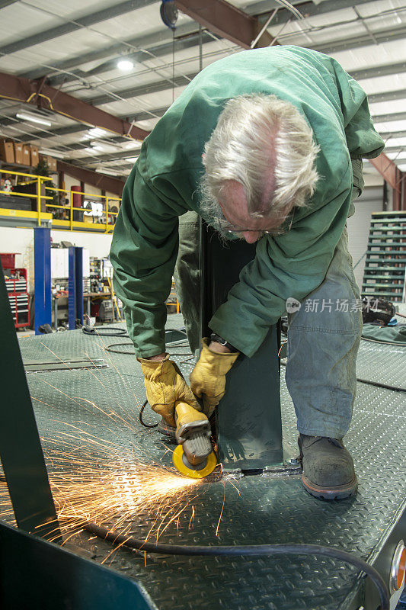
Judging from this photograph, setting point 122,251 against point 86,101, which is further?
point 86,101

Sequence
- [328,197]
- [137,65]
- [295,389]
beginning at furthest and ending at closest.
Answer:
[137,65] → [295,389] → [328,197]

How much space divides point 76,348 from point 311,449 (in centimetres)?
225

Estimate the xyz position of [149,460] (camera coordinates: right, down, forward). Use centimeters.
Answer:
(-17, 49, 148)

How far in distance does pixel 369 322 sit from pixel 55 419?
3.14 meters

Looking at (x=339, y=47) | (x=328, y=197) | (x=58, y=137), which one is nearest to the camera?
(x=328, y=197)

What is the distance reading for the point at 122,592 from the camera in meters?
0.64

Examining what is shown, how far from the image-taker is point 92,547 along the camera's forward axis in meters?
1.01

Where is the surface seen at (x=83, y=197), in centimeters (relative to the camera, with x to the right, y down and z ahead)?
(-362, -326, 1426)

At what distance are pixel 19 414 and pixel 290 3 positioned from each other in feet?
21.2

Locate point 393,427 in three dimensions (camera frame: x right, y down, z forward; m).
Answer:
(0.74, 0.47, 1.83)

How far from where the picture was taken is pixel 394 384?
8.06 feet

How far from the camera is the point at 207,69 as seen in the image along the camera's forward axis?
1.33 meters

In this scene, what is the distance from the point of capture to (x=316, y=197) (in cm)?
115

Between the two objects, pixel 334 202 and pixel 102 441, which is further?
pixel 102 441

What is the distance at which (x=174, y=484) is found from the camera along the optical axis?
4.43 feet

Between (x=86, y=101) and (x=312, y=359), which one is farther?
(x=86, y=101)

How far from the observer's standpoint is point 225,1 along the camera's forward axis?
568 centimetres

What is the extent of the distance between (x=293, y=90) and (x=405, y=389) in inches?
66.8

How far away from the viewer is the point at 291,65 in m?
1.24

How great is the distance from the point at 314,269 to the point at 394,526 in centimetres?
66

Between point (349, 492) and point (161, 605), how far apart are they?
0.62 metres

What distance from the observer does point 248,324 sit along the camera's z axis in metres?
1.39
